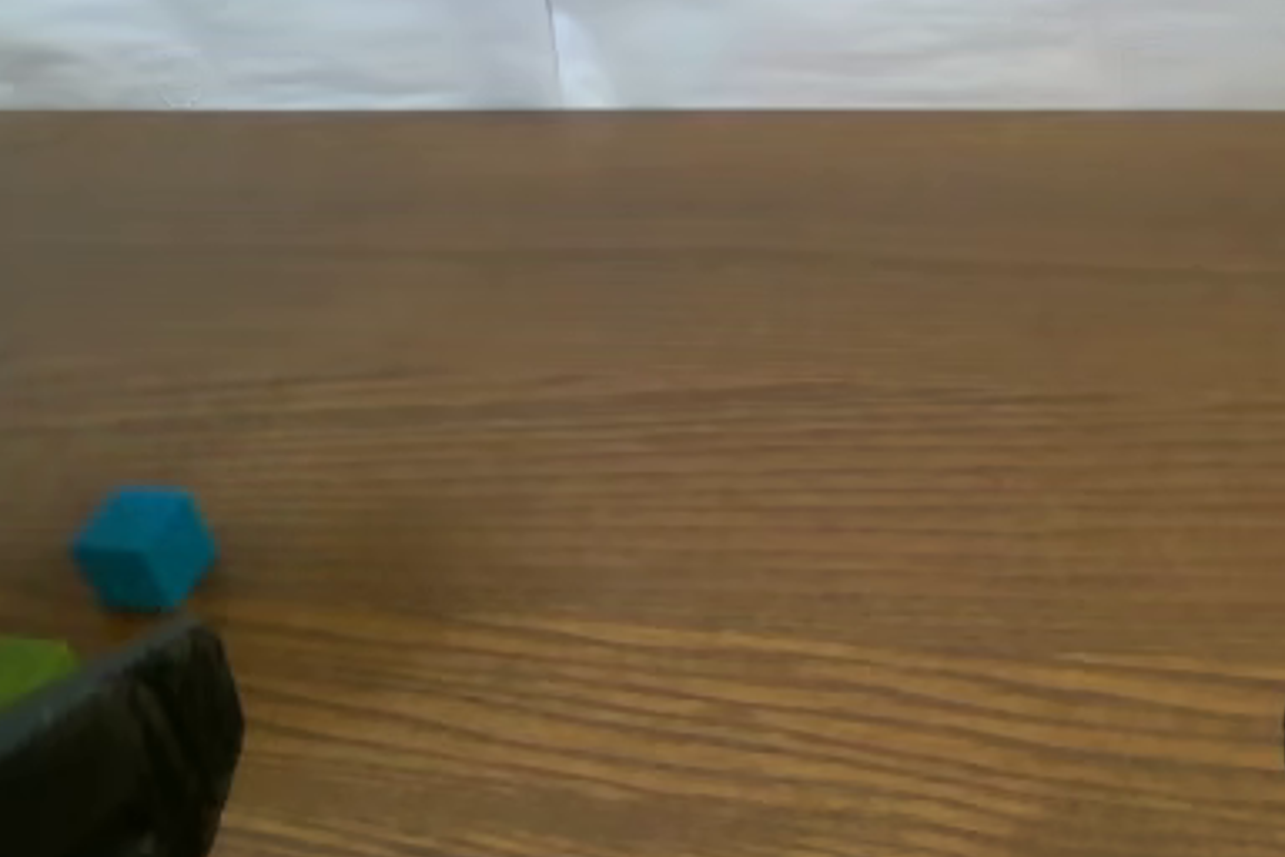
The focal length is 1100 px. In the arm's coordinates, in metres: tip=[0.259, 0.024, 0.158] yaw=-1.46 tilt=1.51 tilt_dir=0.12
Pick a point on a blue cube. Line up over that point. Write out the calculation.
Blue cube: pixel (142, 547)
Where the gripper would land: below the picture
Offset right in the picture: about -0.200 m
Offset up in the picture: about 0.175 m
Picture right, in the arm's axes = (cos(yaw), sin(yaw)) = (cos(-1.46), sin(-1.46)) = (0.111, -0.994)
Picture up, in the arm's axes = (-sin(yaw), cos(yaw)) = (0.994, 0.111)
Move = offset right * picture right + offset up * picture up = -0.200 * (0.111, -0.994) + 0.175 * (0.994, 0.111) = (0.152, 0.218) m
New position = tip + move = (0.259, 0.024) + (0.152, 0.218) = (0.411, 0.242) m
Distance to move = sqrt(0.152^2 + 0.218^2) = 0.266 m
Lined up before the move (within 0.02 m)? 0.266 >= 0.02, so no
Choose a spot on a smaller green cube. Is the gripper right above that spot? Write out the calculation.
Smaller green cube: pixel (8, 667)
Where the gripper would land: below the picture
Offset right in the picture: about -0.210 m
Offset up in the picture: about 0.126 m
Picture right, in the arm's axes = (cos(yaw), sin(yaw)) = (cos(-1.46), sin(-1.46)) = (0.111, -0.994)
Picture up, in the arm's axes = (-sin(yaw), cos(yaw)) = (0.994, 0.111)
Move = offset right * picture right + offset up * picture up = -0.210 * (0.111, -0.994) + 0.126 * (0.994, 0.111) = (0.102, 0.223) m
New position = tip + move = (0.259, 0.024) + (0.102, 0.223) = (0.361, 0.247) m
Distance to move = sqrt(0.102^2 + 0.223^2) = 0.245 m
Lined up (within 0.02 m)? 0.245 >= 0.02, so no
